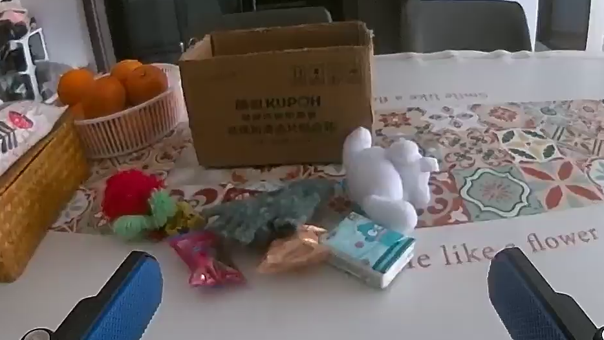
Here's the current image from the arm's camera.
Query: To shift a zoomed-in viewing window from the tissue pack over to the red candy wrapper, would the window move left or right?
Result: Left.
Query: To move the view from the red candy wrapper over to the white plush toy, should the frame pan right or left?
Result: Right.
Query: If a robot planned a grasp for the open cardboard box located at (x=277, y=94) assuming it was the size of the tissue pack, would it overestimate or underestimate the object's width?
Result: Underestimate.
